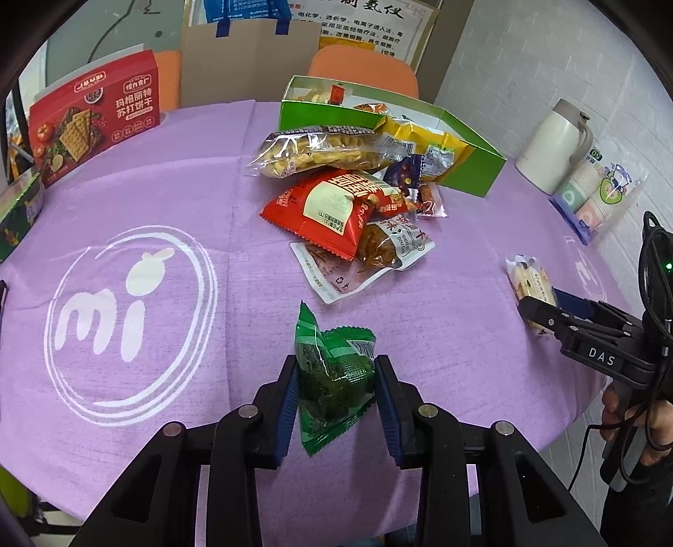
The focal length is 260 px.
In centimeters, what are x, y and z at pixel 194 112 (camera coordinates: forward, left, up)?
(31.7, 25.2, 31.9)

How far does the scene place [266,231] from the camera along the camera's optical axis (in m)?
0.18

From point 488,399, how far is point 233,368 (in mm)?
155

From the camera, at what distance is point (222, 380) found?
117 mm

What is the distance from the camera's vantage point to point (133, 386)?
0.331ft

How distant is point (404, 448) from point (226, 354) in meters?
0.10

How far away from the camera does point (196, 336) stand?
0.13 m

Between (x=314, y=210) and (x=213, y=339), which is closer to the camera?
(x=213, y=339)

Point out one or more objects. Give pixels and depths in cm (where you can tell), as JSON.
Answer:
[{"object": "small green snack packet", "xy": [328, 396], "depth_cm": 10.1}, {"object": "dark green box", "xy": [17, 215]}, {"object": "red biscuit box", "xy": [93, 118]}, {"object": "purple tablecloth", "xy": [168, 189], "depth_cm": 18.9}]

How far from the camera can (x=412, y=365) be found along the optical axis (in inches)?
5.66

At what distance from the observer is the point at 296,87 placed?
1.049 ft

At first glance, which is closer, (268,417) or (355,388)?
(268,417)

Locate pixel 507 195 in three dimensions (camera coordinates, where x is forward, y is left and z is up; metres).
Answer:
(0.341, -0.280, 0.165)

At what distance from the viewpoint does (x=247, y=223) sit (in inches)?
7.16

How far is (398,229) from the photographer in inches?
6.51

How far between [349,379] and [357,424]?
3.6cm

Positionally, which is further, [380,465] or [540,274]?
[540,274]

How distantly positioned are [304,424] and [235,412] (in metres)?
0.05
